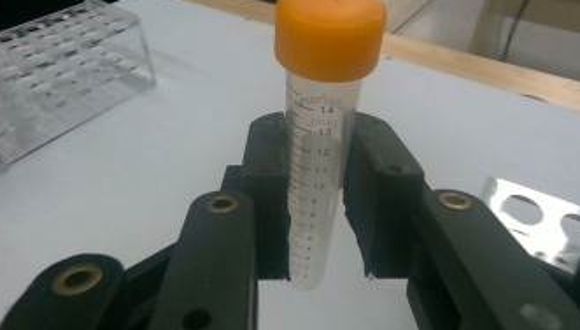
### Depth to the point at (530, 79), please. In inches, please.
~16.8 inches.

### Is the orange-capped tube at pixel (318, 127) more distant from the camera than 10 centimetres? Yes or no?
No.

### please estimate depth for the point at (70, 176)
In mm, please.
~295 millimetres.

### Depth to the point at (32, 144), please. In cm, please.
~31.4 centimetres.

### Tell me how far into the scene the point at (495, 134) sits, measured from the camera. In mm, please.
~329 millimetres.

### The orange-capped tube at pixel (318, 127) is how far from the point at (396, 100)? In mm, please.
~303 millimetres.

